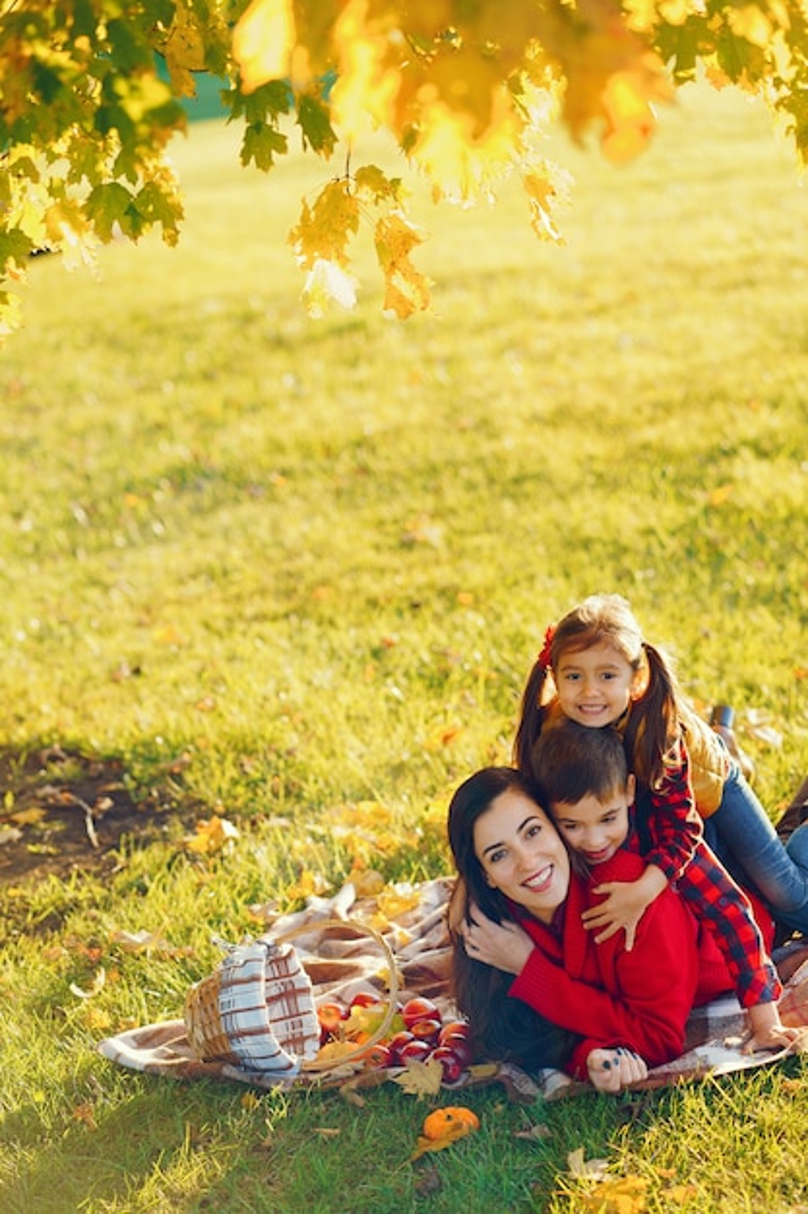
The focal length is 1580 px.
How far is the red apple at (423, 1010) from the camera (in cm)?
394.1
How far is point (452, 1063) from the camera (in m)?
3.697
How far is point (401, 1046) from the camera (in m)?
3.789
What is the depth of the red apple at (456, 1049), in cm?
375.2
